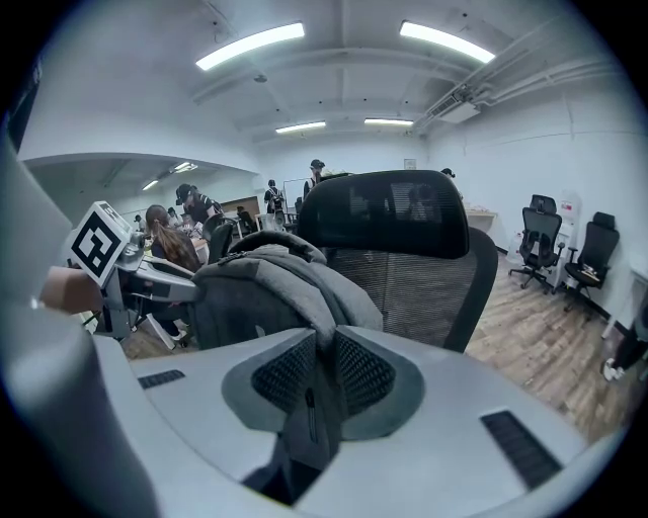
Operator: From where this photo was taken, how far away is the surface at (x=443, y=270)?
1) 174 mm 2) 70 mm 3) 110 mm 4) 275 mm
Robot: 4
Operator: From where this photo was taken, how far away is the surface at (x=451, y=189)?
1) 308 mm 2) 202 mm
Robot: 2
Operator: From where this photo was taken, how far away is the surface at (x=402, y=318)?
1) 314 mm 2) 201 mm
Robot: 1
Operator: From where this photo was taken, how far away is the surface at (x=321, y=203)?
1) 600 mm 2) 345 mm 3) 114 mm 4) 198 mm
Robot: 2
Operator: From where this photo was taken, how far away is the surface at (x=390, y=149)?
1) 959 mm 2) 453 mm 3) 4291 mm 4) 2029 mm
Robot: 3
